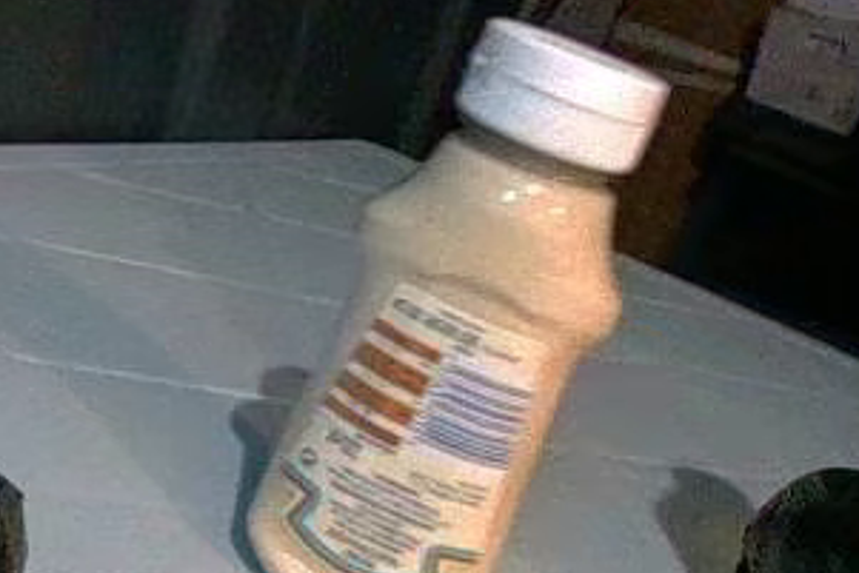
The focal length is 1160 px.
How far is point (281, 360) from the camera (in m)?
0.409
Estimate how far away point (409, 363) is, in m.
0.242
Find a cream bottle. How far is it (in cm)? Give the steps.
Position in the image: (438, 417)
Edge pixels: (358, 286), (567, 385)
Size in pixels = √((567 - 358)² + (385 - 286)²) = 231 px
Real size ≈ 4.9 cm
Distance from the camera = focal length × real size / size in pixels = 1160 × 4.9 / 231 = 24.6 cm
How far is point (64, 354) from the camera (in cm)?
35.9
